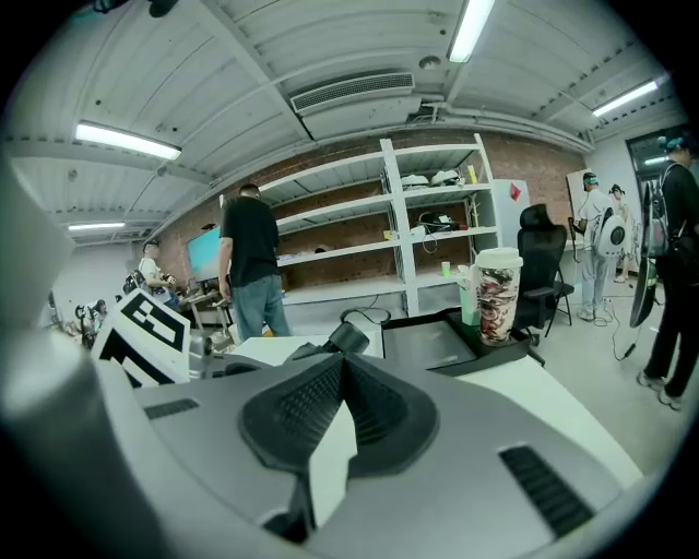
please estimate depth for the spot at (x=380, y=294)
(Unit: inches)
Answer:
The spot at (x=380, y=294) sits about 81.9 in away.
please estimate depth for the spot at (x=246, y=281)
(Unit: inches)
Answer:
The spot at (x=246, y=281) sits about 39.8 in away.
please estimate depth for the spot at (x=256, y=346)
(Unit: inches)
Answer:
The spot at (x=256, y=346) sits about 20.0 in away.
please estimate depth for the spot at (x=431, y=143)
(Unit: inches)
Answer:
The spot at (x=431, y=143) sits about 67.0 in away.
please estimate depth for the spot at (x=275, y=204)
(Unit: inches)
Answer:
The spot at (x=275, y=204) sits about 83.0 in away.
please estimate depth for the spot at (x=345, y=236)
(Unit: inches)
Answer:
The spot at (x=345, y=236) sits about 83.1 in away.
